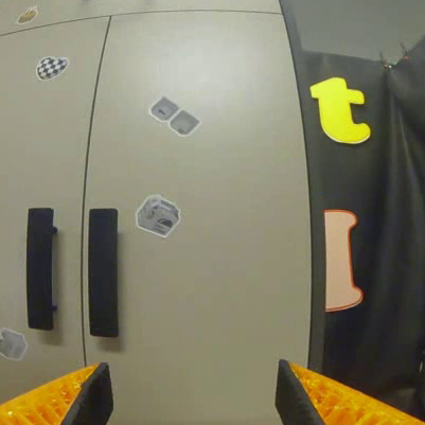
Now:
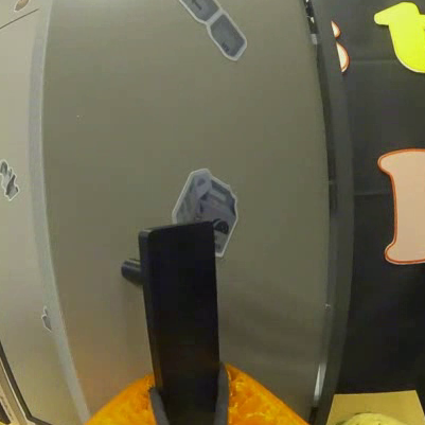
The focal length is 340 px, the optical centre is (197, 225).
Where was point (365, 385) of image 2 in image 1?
hidden
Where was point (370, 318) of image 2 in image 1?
hidden
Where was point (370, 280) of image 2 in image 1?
hidden
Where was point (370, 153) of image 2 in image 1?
hidden
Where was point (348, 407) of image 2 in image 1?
out of view
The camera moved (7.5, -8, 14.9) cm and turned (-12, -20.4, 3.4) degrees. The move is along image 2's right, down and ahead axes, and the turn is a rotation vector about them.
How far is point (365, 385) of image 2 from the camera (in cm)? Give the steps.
Match in image 1: hidden, so can't triangulate
Estimated depth: about 75.7 cm
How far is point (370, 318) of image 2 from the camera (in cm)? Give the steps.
Match in image 1: hidden, so can't triangulate
Estimated depth: about 73.9 cm
